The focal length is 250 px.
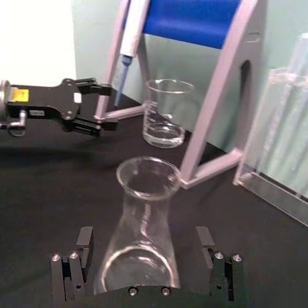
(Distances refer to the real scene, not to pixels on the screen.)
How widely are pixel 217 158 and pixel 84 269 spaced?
0.37m

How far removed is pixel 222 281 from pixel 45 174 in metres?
0.34

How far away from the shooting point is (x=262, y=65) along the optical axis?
0.42m

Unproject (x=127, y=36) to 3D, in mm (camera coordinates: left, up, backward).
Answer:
(49, 214, -458)

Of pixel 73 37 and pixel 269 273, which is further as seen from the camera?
pixel 73 37

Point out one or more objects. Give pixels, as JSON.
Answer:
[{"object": "flask", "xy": [143, 219]}]

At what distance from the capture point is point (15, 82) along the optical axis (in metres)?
0.92

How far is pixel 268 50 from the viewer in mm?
409

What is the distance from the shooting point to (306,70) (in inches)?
12.84

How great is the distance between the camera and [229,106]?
490 millimetres

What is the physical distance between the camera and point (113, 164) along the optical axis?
44.0cm

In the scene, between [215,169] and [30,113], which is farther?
[215,169]

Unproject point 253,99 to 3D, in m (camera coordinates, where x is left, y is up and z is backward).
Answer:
(-0.157, 0.086, -0.413)

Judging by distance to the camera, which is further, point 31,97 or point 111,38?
point 111,38

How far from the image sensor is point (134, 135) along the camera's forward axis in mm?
540

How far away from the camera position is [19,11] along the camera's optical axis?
81.7 cm

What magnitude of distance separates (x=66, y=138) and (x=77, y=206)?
203 millimetres

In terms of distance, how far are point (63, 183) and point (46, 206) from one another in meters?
0.05
